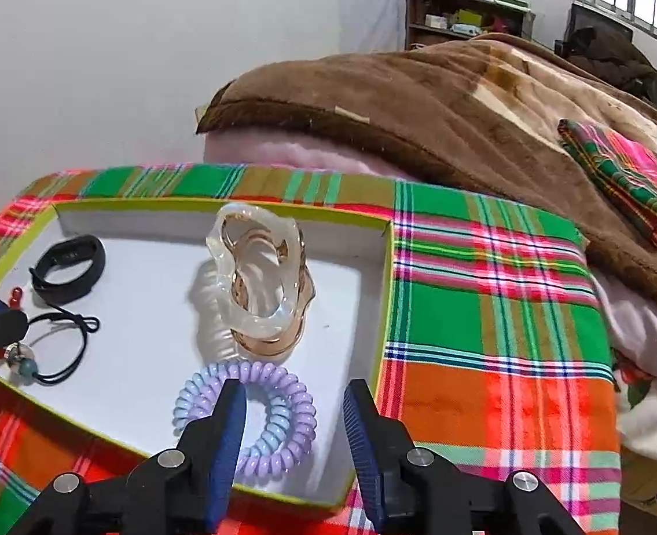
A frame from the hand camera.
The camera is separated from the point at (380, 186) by 10.8 inches.
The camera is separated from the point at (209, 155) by 16.4 inches.
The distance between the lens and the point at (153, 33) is 29.5 inches.
